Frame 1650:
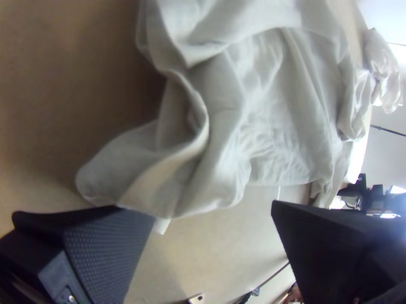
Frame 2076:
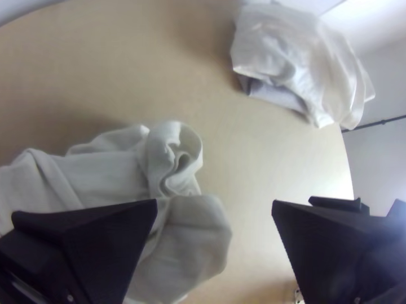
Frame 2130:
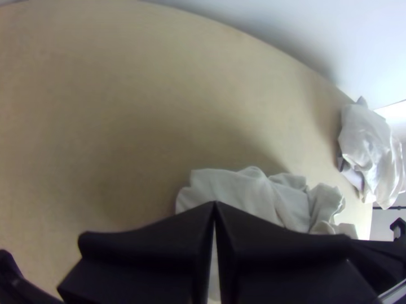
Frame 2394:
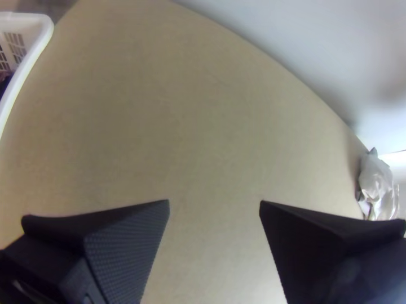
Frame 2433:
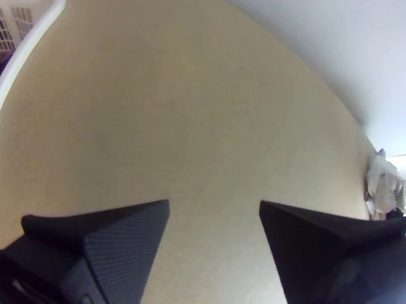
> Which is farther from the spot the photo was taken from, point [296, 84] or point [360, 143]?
Point [360, 143].
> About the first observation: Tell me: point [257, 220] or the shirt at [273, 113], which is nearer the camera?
The shirt at [273, 113].
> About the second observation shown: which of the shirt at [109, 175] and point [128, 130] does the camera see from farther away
Point [128, 130].
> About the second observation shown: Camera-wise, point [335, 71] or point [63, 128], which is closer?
Point [63, 128].
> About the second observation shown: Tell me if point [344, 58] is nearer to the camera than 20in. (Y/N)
Y.
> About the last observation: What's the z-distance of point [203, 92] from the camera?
Roughly 9.9in.
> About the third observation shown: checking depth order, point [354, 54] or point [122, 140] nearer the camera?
Point [122, 140].
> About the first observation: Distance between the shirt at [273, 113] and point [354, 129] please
Roughly 9.4in.
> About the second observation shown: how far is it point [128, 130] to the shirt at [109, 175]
Roughly 2.4in.
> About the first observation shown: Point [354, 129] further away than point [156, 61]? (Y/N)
Y.
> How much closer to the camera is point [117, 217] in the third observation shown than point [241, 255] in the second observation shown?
2.0in.
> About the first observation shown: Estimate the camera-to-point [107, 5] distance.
Roughly 3.3in.
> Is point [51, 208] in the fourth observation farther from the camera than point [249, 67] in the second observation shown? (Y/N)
N.
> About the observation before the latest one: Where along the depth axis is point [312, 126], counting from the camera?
Roughly 16.8in.
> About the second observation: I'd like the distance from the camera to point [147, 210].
Roughly 3.7in.
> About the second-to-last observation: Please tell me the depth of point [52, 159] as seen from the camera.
Roughly 7.3in.
